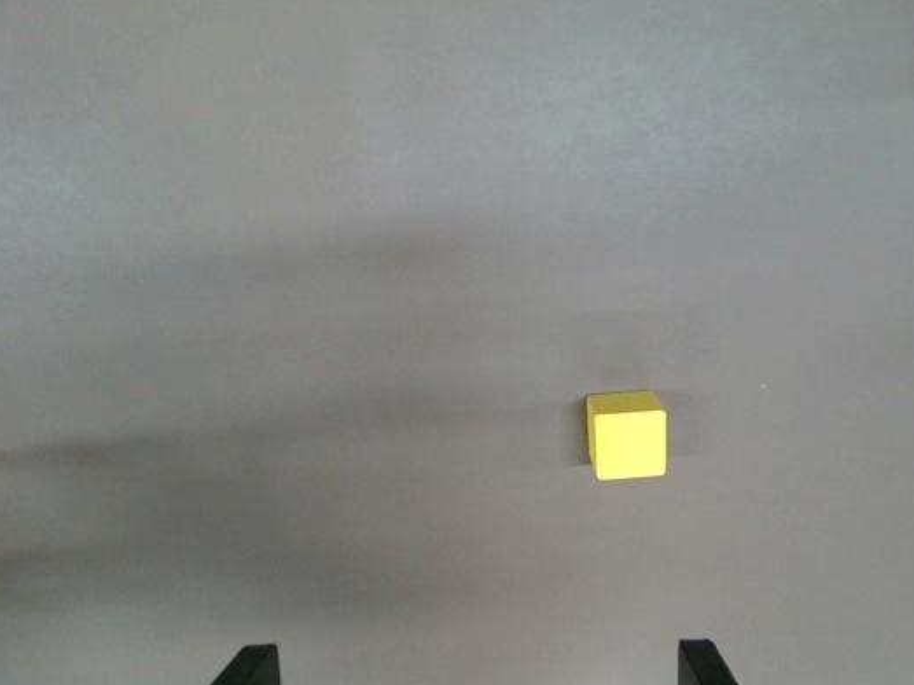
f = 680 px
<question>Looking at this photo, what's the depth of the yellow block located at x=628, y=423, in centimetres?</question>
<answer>47.0 centimetres</answer>
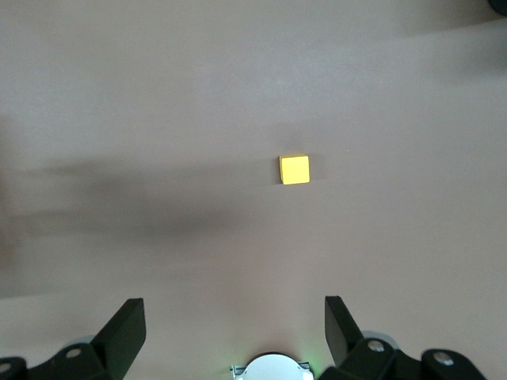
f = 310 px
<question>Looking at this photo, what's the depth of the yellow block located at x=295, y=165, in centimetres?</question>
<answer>56.5 centimetres</answer>
